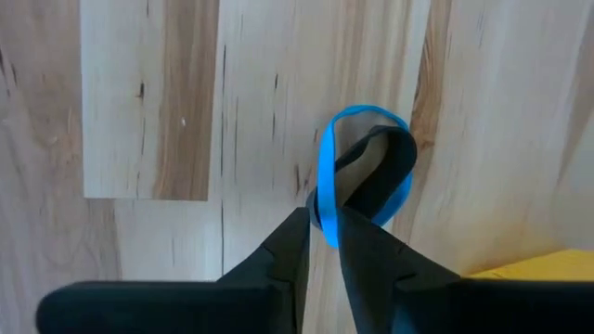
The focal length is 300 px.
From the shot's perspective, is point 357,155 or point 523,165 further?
point 523,165

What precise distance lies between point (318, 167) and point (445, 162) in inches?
2.72

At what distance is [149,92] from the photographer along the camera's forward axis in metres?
0.11

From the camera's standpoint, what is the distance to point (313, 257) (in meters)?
0.14

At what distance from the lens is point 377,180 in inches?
5.24

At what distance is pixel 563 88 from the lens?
157mm

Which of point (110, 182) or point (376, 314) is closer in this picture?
point (376, 314)

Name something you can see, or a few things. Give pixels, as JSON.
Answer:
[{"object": "blue rubber band", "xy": [327, 186]}, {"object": "black band", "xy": [385, 172]}]

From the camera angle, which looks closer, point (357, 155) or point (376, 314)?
point (376, 314)

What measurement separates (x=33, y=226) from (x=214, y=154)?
0.224ft

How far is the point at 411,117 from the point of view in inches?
5.38

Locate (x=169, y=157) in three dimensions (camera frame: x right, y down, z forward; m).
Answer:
(-0.049, -0.005, 0.114)

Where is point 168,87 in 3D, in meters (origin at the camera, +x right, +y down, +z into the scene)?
(-0.047, -0.030, 0.108)

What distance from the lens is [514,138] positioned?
15.5 cm

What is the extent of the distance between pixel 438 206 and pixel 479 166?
0.098ft

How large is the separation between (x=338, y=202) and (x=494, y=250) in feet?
0.34

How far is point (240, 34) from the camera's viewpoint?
11.1 centimetres

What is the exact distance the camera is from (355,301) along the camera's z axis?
84mm
